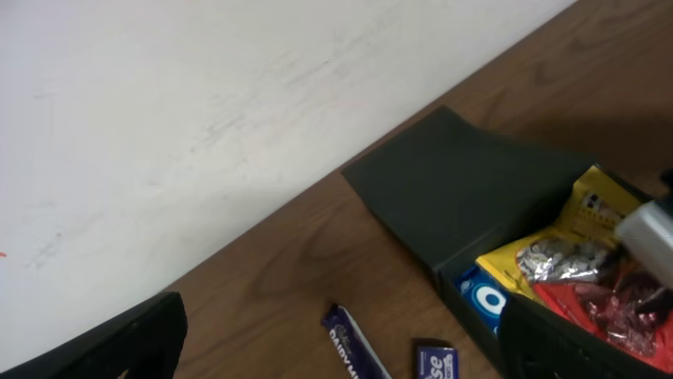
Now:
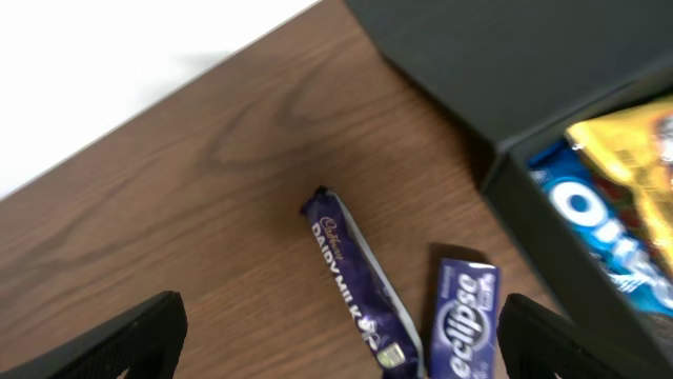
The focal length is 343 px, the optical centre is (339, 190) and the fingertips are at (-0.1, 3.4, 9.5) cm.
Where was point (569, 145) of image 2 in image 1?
[479, 267]
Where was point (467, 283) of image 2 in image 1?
[435, 362]
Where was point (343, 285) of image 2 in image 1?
[353, 372]
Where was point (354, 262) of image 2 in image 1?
[360, 355]
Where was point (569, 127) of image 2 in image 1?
[474, 256]
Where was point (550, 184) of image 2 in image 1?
[474, 289]
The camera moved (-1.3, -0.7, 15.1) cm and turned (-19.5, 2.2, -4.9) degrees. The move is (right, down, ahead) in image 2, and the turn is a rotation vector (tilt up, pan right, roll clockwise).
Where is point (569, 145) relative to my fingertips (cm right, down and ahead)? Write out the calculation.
In image 1: (479, 267)
Lens distortion: small
Without the rotation = (479, 267) rotated by (19.5, -2.2, 4.9) degrees = (459, 159)
Shift in x = 459 - 569 = -110 px
Pixels from centre = 459 - 339 = 120 px
Depth = (focal length · move right - pixels from centre · move ahead) / shift = (343 · (-1.3) - 120 · 15.1) / (-110) = (-445.9 - 1812) / (-110) = -2257.9 / (-110) = 20.5 cm
Right of the camera ≈ 13.9 cm
Down from the camera ≈ -2.7 cm
From the fingertips = (right, down, depth) - fingertips = (13.9, -2.7, 20.5) - (-0.1, 3.4, 9.5) = (14.0, -6.1, 11.0) cm
If I closed now, would that point be between the fingertips? no
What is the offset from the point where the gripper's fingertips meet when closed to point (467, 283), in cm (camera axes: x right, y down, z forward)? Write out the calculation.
In image 1: (435, 362)
Lens distortion: small
Without the rotation = (435, 362) rotated by (19.5, -2.2, 4.9) degrees = (403, 238)
Shift in x = 403 - 467 = -64 px
Pixels from centre = 403 - 339 = 64 px
Depth = (focal length · move right - pixels from centre · move ahead) / shift = (343 · (-1.3) - 64 · 15.1) / (-64) = (-445.9 - 966.4) / (-64) = -1412.3 / (-64) = 22.1 cm
Right of the camera = (x - centre x) · depth / focal length = (467 - 339) · 22.1 / 343 = 8.2 cm
Down from the camera = (y - centre y) · depth / focal length = (283 - 190) · 22.1 / 343 = 6.0 cm
From the fingertips = (right, down, depth) - fingertips = (8.2, 6.0, 22.1) - (-0.1, 3.4, 9.5) = (8.3, 2.6, 12.6) cm
If I closed now, would that point be between the fingertips? no
